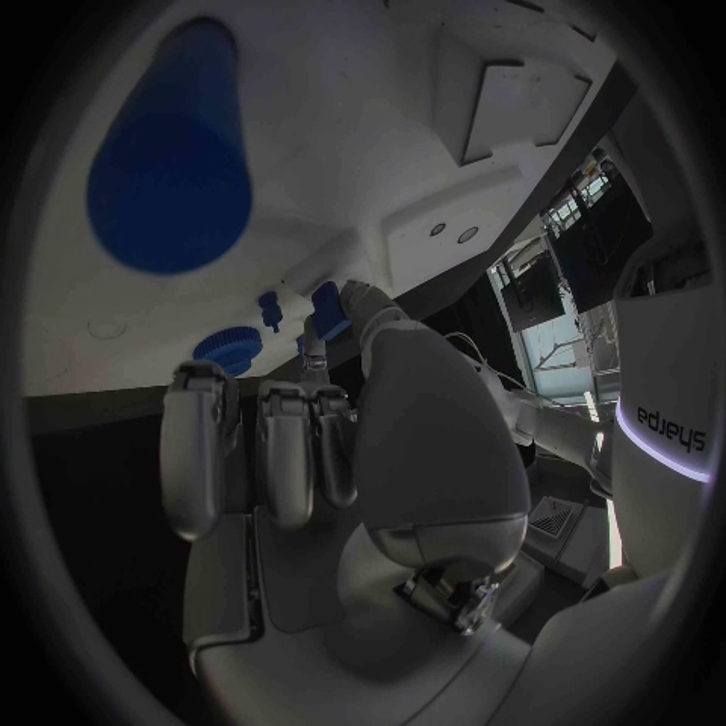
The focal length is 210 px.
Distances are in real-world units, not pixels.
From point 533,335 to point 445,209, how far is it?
10.403 ft

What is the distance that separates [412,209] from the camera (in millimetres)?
111

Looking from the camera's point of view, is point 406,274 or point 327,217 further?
point 406,274

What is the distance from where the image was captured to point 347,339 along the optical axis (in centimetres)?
40.3

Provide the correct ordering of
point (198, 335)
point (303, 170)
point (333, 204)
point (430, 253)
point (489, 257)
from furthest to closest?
point (489, 257), point (430, 253), point (198, 335), point (333, 204), point (303, 170)

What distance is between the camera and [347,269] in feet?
0.440

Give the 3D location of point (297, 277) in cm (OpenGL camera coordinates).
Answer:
(-3.8, 4.2, -11.8)

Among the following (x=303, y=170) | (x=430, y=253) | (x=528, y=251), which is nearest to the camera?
(x=303, y=170)

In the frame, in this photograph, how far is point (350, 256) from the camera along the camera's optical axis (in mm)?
121

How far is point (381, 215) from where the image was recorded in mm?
109

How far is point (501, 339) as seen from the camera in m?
1.166

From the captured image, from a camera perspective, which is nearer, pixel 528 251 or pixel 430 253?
pixel 430 253

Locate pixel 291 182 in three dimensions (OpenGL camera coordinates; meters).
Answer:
(-0.026, 0.056, -0.064)

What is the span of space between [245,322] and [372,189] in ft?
0.387

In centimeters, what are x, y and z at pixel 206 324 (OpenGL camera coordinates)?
(-10.3, 2.1, -11.3)

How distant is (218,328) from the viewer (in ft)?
0.417

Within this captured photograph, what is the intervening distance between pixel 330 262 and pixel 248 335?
0.276ft

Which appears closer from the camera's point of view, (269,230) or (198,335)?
(269,230)

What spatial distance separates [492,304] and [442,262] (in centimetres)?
130.9

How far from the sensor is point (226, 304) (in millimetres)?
110

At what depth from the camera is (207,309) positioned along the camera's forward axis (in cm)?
10.2

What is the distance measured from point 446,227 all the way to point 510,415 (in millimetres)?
462

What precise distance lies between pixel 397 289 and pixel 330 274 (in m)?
0.126
